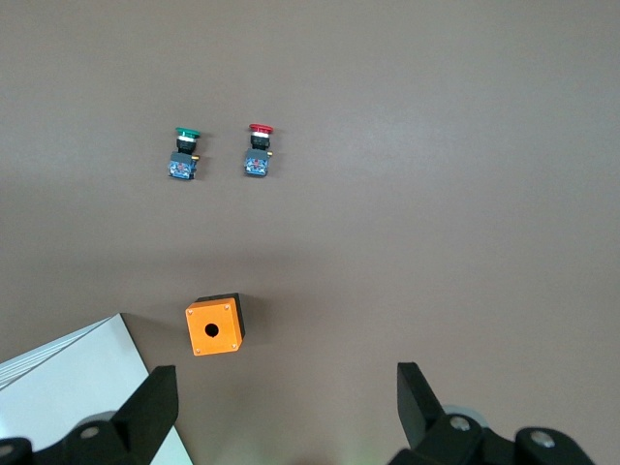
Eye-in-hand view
Camera-to-surface at (x=506, y=152) range?
1. 396 millimeters
2. 603 millimeters
3. 260 millimeters
2
Camera-to-surface at (x=493, y=287) range?
1. 403 millimeters
2. 1550 millimeters
3. 989 millimeters
4. 631 millimeters
4
Camera-to-surface at (x=139, y=199) range?
1. 623 millimeters
2. 4127 millimeters
3. 1170 millimeters
4. 2197 millimeters
1
